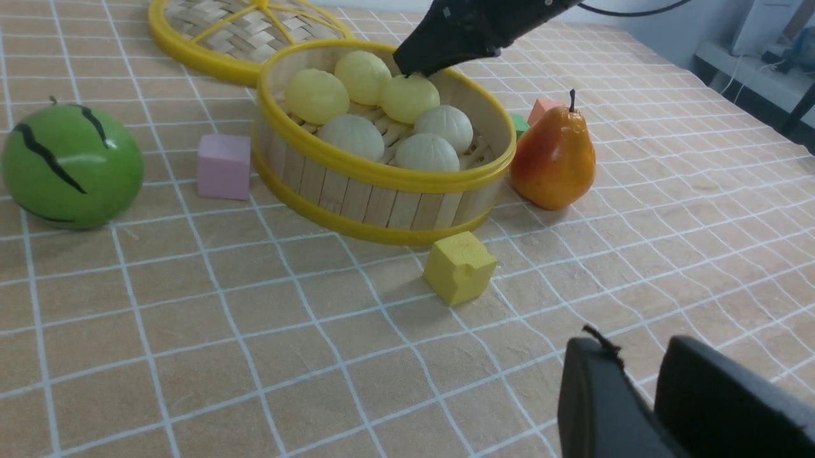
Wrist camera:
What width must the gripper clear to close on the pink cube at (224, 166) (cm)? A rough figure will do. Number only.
4

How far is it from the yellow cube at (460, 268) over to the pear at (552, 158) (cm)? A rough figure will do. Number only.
17

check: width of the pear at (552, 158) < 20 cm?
Yes.

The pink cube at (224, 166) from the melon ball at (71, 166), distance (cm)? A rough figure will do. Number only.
10

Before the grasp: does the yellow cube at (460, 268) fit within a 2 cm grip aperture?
No.

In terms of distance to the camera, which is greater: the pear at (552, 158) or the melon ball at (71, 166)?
pear

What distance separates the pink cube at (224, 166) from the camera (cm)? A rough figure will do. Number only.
41

